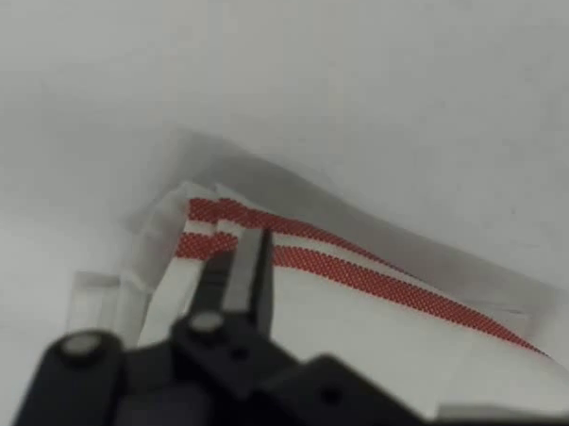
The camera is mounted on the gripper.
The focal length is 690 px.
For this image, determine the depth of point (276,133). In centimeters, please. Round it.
28
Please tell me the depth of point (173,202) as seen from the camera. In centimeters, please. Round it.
29
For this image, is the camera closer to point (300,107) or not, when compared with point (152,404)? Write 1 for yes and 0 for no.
0
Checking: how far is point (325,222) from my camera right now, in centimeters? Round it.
31
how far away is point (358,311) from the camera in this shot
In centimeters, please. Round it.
29
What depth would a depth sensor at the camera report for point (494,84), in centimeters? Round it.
29
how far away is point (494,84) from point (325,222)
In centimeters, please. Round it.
9
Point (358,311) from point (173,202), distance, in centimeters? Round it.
9
